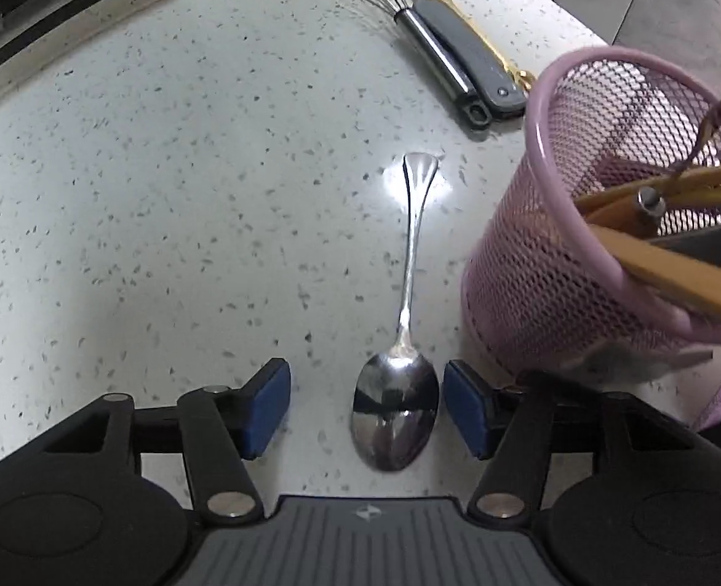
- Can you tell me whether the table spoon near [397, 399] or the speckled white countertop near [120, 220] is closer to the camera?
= table spoon
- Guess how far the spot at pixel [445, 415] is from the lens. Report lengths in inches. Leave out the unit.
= 6.4
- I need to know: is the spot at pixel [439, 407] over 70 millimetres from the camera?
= Yes.
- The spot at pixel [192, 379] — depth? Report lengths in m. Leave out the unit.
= 0.168
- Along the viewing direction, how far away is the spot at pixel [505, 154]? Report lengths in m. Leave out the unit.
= 0.204
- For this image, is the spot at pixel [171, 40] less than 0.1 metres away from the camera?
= No.
